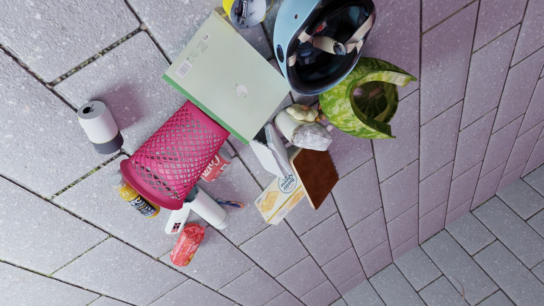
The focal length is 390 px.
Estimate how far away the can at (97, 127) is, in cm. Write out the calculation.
Edges: (88, 102), (113, 153)
Real span across the view: about 12.3 cm
Span in pixels = sqrt((113 - 88)^2 + (153 - 102)^2) = 57 px
Distance = focal length * real span / span in pixels = 390 * 12.3 / 57 = 84.2 cm
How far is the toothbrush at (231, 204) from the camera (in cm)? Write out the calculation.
Edges: (215, 201), (244, 206)
Real span across the view: about 9.8 cm
Span in pixels = sqrt((244 - 215)^2 + (206 - 201)^2) = 29 px
Distance = focal length * real span / span in pixels = 390 * 9.8 / 29 = 131.8 cm
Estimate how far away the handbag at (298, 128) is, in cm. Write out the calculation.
Edges: (280, 111), (326, 150)
Real span across the view: about 17.8 cm
Span in pixels = sqrt((326 - 280)^2 + (150 - 111)^2) = 60 px
Distance = focal length * real span / span in pixels = 390 * 17.8 / 60 = 115.7 cm
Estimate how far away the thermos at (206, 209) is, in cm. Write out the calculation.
Edges: (188, 194), (228, 224)
Real span across the view: about 15.9 cm
Span in pixels = sqrt((228 - 188)^2 + (224 - 194)^2) = 50 px
Distance = focal length * real span / span in pixels = 390 * 15.9 / 50 = 124.0 cm
